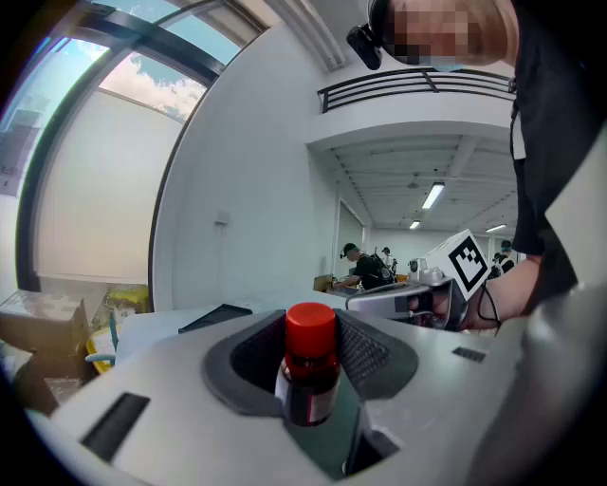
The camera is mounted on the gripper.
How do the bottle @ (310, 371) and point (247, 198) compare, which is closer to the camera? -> The bottle @ (310, 371) is in front.
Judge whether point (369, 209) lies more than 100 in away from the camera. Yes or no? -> Yes
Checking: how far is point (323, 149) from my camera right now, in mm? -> Estimated at 1663 mm.
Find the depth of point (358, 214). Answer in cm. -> Close to 418.2 cm.
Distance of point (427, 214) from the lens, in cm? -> It's 361.6 cm away.
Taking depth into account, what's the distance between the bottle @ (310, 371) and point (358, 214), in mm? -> About 4498 mm, straight-line.
